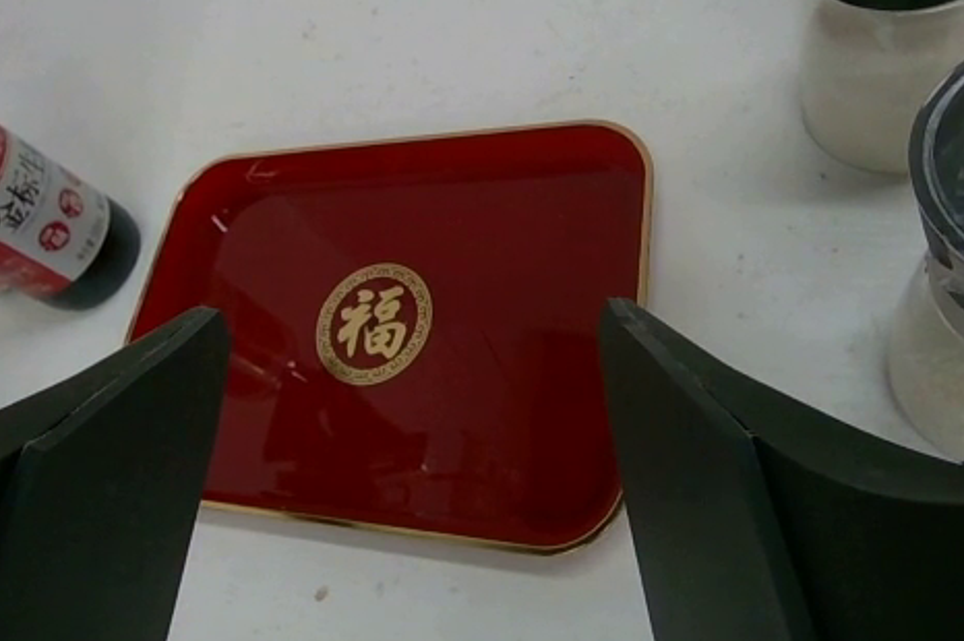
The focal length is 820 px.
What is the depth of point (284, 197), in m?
0.405
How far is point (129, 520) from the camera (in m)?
0.101
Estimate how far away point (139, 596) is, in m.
0.105
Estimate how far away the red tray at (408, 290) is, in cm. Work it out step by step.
True span ≈ 16.5 cm
Opposite edges: (362, 524), (407, 142)
Span in pixels = sqrt((407 - 362)^2 + (524 - 142)^2) = 385 px
Distance from the camera = focal length * true span / span in pixels = 820 * 16.5 / 385 = 35.1 cm
